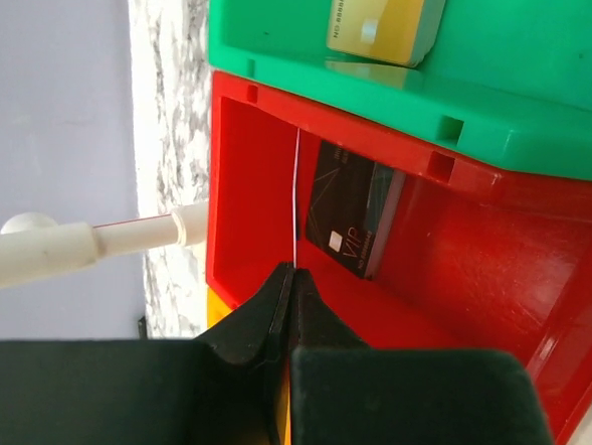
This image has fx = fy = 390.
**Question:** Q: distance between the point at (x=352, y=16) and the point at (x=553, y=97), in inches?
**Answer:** ~3.8 in

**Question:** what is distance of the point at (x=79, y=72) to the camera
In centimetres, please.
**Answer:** ~44.6 cm

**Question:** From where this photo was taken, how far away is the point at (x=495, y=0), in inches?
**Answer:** ~6.0 in

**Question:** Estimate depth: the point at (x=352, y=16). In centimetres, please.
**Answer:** ~18.8 cm

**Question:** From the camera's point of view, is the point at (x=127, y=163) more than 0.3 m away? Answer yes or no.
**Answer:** Yes

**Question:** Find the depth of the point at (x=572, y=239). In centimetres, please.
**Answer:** ~14.8 cm

